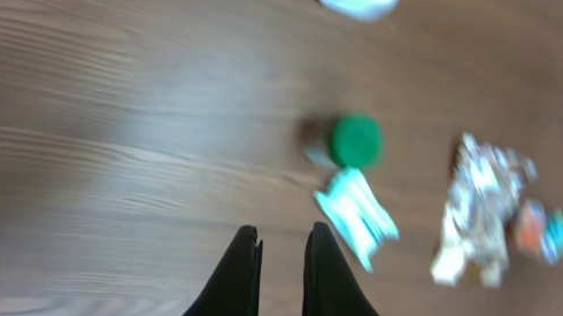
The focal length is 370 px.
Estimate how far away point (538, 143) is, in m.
0.706
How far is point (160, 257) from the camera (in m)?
0.415
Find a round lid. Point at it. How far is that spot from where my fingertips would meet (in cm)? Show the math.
Where the fingertips would meet: pixel (261, 245), depth ≈ 9.5 cm
Round lid: pixel (356, 139), depth ≈ 42.5 cm
Forward = object depth − fingertip depth = 42.5 − 9.5 = 33.0 cm
Right of the fingertips ≈ 10.5 cm
Down from the fingertips ≈ -0.4 cm
Total distance = √(forward² + right² + down²) = √(33.0² + 10.5² + (-0.4)²) = 34.6 cm
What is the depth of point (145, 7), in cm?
41.6
